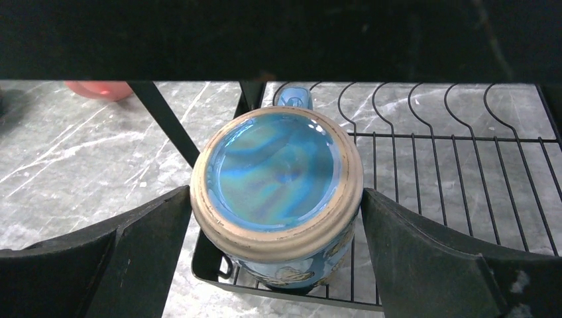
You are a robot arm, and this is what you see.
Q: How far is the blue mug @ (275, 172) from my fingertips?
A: 2.0 cm
